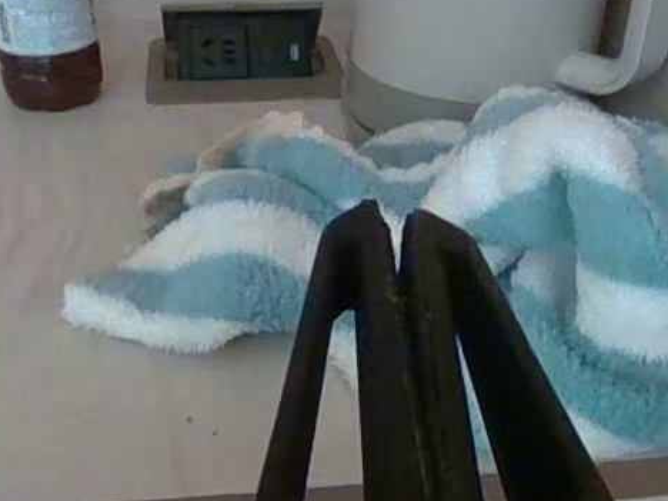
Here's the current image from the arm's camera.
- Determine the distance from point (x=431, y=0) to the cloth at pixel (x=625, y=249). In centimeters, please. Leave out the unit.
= 23.4
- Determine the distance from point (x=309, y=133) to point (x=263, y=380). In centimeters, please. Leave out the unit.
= 12.2
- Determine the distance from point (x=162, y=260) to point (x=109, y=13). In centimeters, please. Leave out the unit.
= 41.2
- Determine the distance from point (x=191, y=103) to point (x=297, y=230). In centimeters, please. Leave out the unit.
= 25.6
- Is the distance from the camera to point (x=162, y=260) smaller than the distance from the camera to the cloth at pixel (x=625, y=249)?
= no
